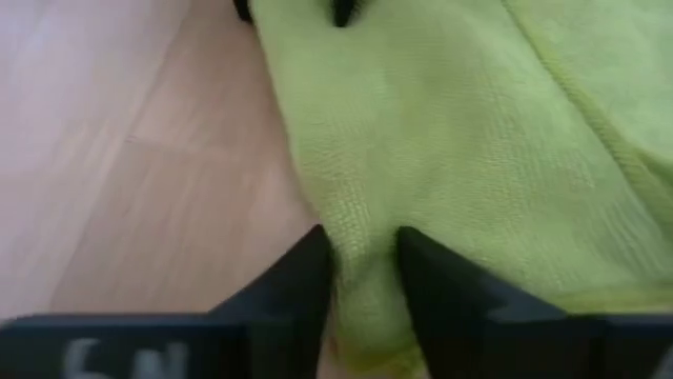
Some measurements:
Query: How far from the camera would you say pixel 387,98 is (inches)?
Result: 4.6 in
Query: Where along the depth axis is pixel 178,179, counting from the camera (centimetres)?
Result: 10.2 cm
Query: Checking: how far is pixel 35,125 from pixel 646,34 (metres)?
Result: 0.217 m
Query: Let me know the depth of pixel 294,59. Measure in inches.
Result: 4.5 in
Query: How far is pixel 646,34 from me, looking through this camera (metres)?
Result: 0.132 m
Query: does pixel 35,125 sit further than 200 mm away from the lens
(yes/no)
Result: No
